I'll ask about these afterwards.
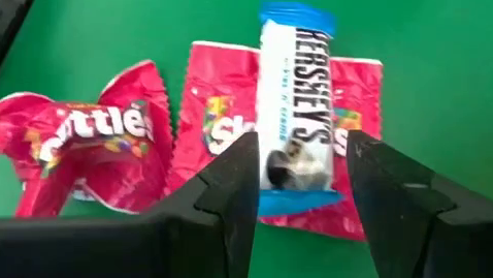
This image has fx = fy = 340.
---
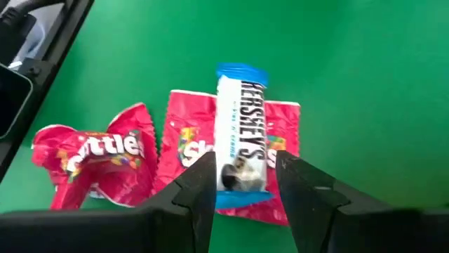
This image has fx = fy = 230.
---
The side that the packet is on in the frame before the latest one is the left.
